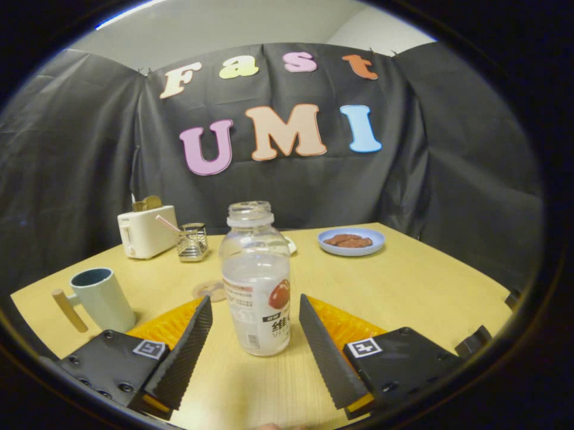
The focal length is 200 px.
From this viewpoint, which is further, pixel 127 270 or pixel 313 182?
pixel 313 182

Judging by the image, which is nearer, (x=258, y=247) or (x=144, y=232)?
(x=258, y=247)

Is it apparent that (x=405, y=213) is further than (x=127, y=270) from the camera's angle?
Yes

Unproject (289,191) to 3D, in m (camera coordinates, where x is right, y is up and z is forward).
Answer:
(0.013, 0.121, 0.869)

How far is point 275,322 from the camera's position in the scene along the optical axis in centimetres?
14.8

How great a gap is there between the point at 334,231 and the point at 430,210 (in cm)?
60.5

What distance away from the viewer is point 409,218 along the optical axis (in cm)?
79.1

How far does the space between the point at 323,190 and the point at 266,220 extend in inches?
29.21

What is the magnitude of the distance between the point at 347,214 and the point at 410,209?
0.32m

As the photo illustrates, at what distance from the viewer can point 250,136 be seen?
83.9 centimetres

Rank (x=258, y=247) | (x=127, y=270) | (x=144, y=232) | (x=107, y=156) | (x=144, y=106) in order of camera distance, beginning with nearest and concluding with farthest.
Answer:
(x=258, y=247)
(x=127, y=270)
(x=144, y=232)
(x=107, y=156)
(x=144, y=106)

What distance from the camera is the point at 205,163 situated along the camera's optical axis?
0.87 metres

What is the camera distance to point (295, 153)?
0.84 meters

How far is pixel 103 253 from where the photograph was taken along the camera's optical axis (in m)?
0.51

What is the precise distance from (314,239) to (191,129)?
87.7 centimetres

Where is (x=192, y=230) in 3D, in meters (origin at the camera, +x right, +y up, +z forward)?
(-0.246, -0.045, 0.468)

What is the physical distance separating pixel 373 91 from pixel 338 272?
41.34 inches

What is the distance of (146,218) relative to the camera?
1.553 ft

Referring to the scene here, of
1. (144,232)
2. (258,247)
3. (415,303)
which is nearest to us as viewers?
(258,247)

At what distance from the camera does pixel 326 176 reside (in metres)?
0.85

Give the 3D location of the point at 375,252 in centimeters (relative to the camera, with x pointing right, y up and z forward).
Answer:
(23.1, -10.9, 46.5)

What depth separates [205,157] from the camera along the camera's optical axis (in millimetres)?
868

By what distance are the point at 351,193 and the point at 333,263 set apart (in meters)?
0.52
